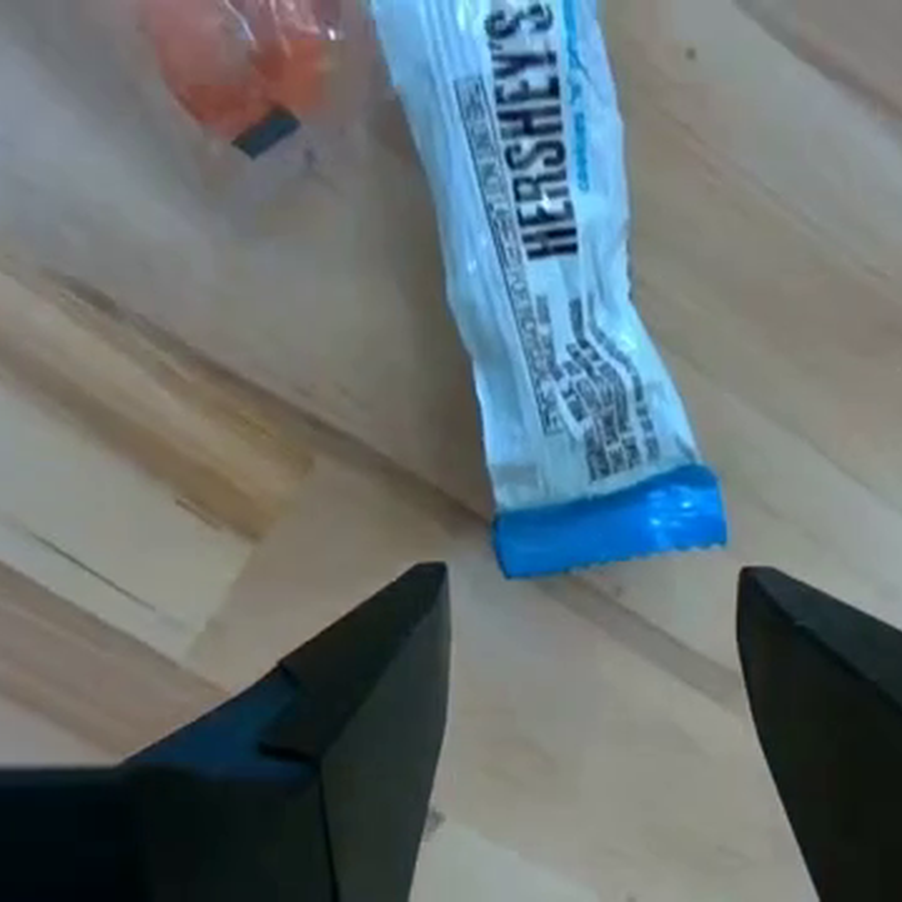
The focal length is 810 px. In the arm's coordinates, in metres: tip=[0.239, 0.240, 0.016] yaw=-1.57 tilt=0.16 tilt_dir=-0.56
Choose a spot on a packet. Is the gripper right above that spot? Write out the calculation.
Packet: at (607, 497)
Spot straight below the gripper: (590, 582)
Error right in the image ≈ 0.003 m
Error up in the image ≈ 0.012 m
Image right, in the arm's axes = (cos(yaw), sin(yaw)) = (cos(-1.57), sin(-1.57)) = (0.001, -1.000)
Image up, in the arm's axes = (-sin(yaw), cos(yaw)) = (1.000, 0.001)
Move = error right · image right + error up · image up = 0.003 · (0.001, -1.000) + 0.012 · (1.000, 0.001) = (0.012, -0.003) m
New position = tip + move = (0.239, 0.240) + (0.012, -0.003) = (0.251, 0.237) m
Distance to move = √(0.012² + (-0.003)²) = 0.012 m
Lined up (within 0.02 m)? 0.012 < 0.02, so yes
